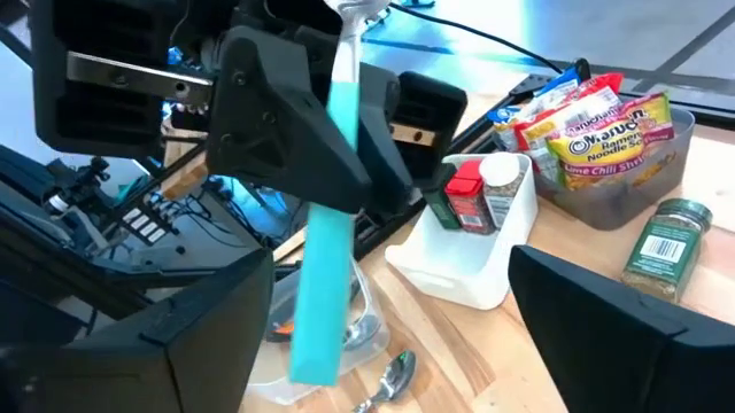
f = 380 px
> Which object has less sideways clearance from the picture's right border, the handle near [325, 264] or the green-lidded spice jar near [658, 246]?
the green-lidded spice jar
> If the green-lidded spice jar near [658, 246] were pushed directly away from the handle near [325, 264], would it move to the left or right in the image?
right
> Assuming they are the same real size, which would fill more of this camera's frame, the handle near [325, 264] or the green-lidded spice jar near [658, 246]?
the handle
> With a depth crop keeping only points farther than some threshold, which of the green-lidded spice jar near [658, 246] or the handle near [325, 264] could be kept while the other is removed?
the green-lidded spice jar
